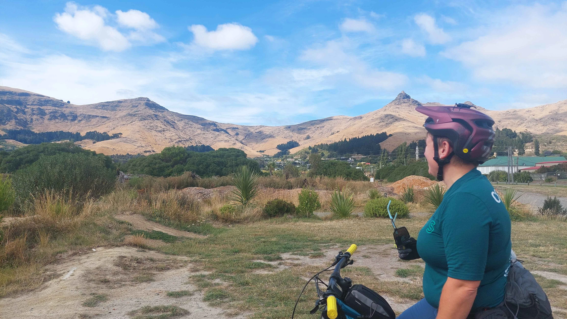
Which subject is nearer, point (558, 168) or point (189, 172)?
point (189, 172)

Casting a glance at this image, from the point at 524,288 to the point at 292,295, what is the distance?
12.8ft

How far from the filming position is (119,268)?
6.30 meters

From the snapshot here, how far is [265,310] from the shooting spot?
14.7ft

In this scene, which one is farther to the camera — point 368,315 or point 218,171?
point 218,171

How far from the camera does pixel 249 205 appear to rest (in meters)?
14.4

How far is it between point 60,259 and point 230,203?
8.41m

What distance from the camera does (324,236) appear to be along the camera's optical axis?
10141 millimetres

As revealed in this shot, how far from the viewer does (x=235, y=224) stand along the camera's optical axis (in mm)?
12898

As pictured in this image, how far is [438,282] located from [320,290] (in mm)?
614

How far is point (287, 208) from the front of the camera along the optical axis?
48.6 ft

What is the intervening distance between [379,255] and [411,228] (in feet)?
13.2

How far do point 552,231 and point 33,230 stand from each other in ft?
46.8

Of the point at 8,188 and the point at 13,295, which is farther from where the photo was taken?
the point at 8,188

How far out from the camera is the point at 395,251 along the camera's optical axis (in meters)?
8.27

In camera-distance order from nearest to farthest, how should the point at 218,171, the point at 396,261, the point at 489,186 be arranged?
the point at 489,186 < the point at 396,261 < the point at 218,171

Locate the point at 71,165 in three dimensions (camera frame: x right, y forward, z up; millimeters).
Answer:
(-6740, 11156, -205)

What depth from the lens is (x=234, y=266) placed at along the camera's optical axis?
6.76 meters

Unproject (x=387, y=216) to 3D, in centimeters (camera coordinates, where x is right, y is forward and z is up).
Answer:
(436, 1467, -238)

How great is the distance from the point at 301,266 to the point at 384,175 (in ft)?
180

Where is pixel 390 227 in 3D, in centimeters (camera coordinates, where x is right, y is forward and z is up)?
(356, 1170, -228)

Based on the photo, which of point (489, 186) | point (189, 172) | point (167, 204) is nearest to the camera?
point (489, 186)

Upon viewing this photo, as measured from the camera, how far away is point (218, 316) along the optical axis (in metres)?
4.34
